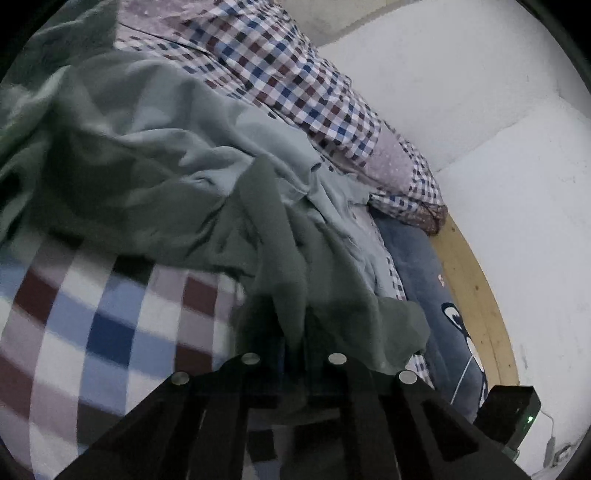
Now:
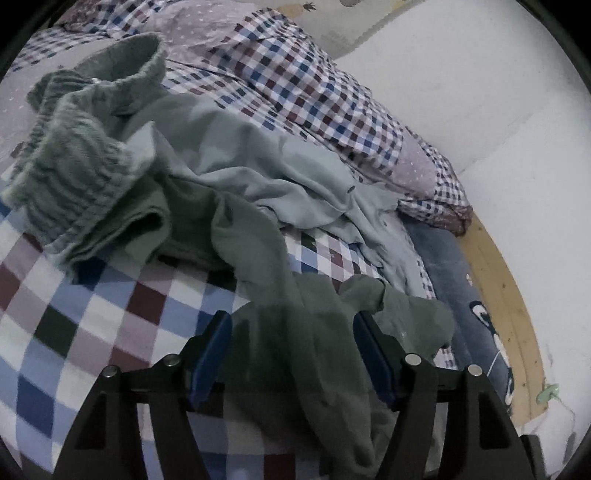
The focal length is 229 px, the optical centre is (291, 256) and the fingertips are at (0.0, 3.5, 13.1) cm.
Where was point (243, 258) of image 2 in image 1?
[160, 236]
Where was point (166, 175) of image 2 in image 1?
[72, 132]
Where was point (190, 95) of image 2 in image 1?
[139, 54]
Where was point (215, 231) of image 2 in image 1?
[129, 204]
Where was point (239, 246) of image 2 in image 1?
[157, 221]
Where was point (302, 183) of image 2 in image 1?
[255, 154]
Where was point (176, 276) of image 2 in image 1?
[75, 262]
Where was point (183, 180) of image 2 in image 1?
[92, 138]
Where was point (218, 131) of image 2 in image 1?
[157, 88]
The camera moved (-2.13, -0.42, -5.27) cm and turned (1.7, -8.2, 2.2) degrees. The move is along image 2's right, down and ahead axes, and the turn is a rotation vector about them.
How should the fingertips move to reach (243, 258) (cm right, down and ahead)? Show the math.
Match in image 1: (160, 236)
Lens distortion: too large to triangulate
Depth ≈ 16.7 cm
Right of the camera = (x − centre x) × depth / focal length = (243 − 291) × 16.7 / 229 = -3.5 cm
Down from the camera = (y − centre y) × depth / focal length = (258 − 256) × 16.7 / 229 = 0.1 cm
Offset = (right, down, depth) − fingertips = (-3.5, 0.1, 16.7) − (0.0, 3.5, 13.1) = (-3.5, -3.4, 3.6) cm
Would the fingertips close on that exact spot? no
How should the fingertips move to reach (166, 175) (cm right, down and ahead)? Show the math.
Match in image 1: (72, 132)
Lens distortion: too large to triangulate
Depth ≈ 13.6 cm
Right of the camera ≈ -8.8 cm
Down from the camera ≈ -5.7 cm
Offset = (right, down, depth) − fingertips = (-8.8, -5.7, 13.6) − (0.0, 3.5, 13.1) = (-8.8, -9.2, 0.5) cm
Would the fingertips close on that exact spot? no
